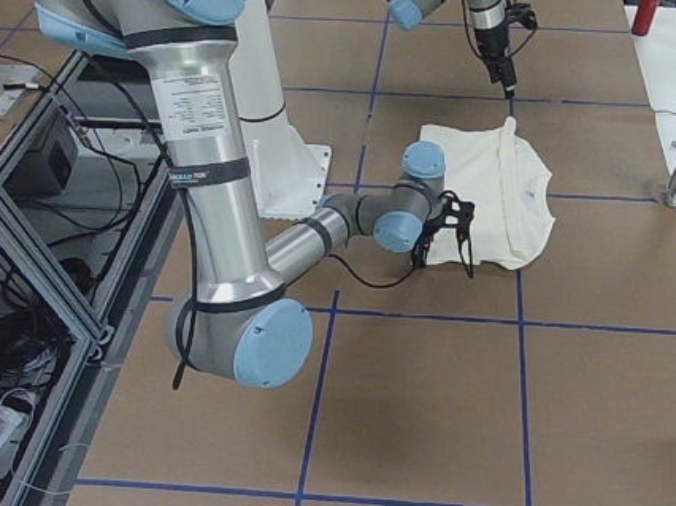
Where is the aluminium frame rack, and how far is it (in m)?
(56, 203), 2.452 m
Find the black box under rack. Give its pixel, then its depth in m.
(43, 170), 2.411 m
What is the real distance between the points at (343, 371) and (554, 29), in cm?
144.0
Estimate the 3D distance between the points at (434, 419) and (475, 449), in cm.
9.6
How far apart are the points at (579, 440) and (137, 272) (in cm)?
200.6
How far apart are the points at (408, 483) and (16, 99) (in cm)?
162.2
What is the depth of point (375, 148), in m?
1.56
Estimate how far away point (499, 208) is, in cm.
142.0
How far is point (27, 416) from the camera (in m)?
1.87
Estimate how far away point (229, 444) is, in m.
1.07
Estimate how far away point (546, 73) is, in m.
1.77
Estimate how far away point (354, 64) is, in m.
1.79
